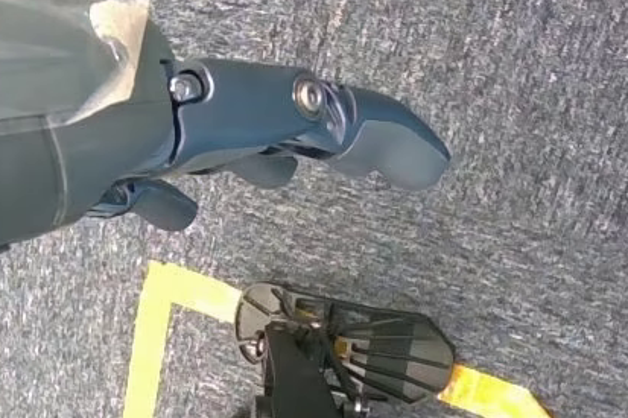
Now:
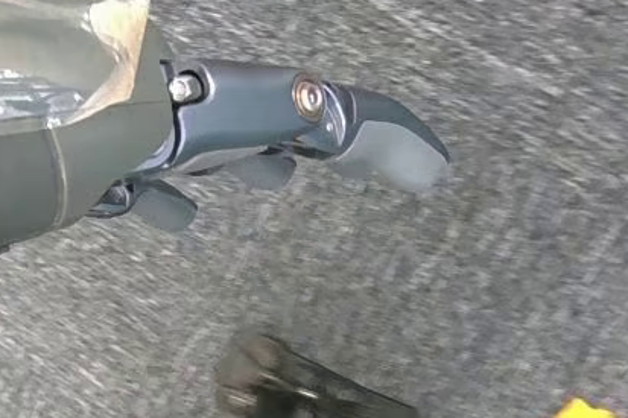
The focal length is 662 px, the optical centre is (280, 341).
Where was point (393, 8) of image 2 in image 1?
out of view
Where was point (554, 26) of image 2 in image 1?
out of view
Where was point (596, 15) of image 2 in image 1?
out of view
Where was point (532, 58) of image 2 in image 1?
out of view
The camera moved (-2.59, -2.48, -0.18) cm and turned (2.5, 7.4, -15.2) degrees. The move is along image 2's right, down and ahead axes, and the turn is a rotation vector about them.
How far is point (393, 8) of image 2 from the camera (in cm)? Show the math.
Same point in image 1: out of view, so can't triangulate
Estimated depth ≈ 43.0 cm
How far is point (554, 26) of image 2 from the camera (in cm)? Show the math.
Same point in image 1: out of view, so can't triangulate
Estimated depth ≈ 40.1 cm
